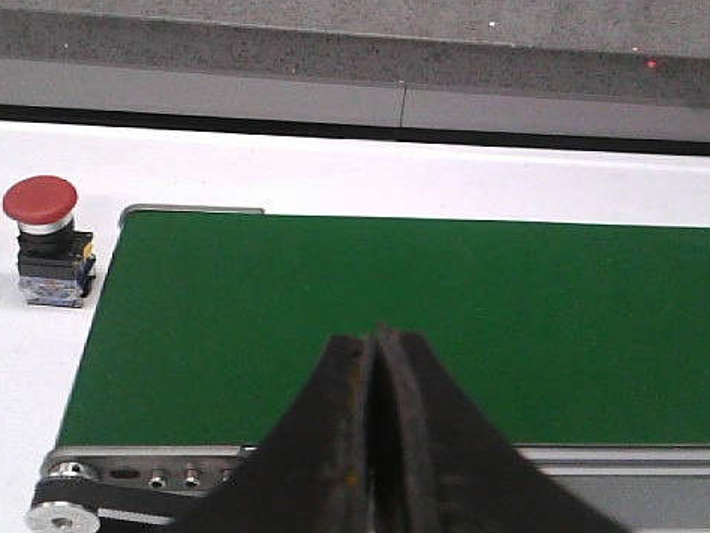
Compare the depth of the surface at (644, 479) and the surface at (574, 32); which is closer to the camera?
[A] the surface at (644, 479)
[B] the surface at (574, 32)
A
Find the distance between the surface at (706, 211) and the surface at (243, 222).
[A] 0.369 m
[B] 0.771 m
A
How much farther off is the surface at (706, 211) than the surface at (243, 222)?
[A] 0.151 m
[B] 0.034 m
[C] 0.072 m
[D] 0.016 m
A
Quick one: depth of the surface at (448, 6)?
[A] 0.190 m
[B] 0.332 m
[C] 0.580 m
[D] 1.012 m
C
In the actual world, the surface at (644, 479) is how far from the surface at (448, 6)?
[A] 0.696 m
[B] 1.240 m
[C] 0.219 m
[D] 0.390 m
D
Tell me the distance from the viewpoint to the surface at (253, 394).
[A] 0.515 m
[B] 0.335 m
B
